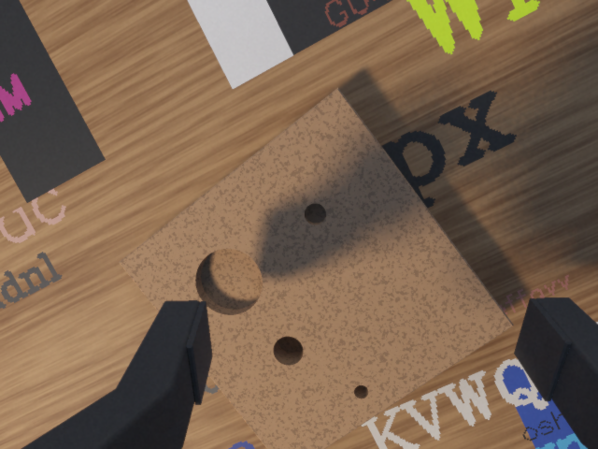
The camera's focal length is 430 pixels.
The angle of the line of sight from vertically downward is 9 degrees.
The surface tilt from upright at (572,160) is 90 degrees.
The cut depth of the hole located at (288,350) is 10 mm.
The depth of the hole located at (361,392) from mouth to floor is 6 mm.
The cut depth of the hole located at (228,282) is 6 mm.
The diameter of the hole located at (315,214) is 7 mm.
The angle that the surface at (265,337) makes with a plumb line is 90 degrees.
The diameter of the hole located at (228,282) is 22 mm.
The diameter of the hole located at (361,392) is 5 mm.
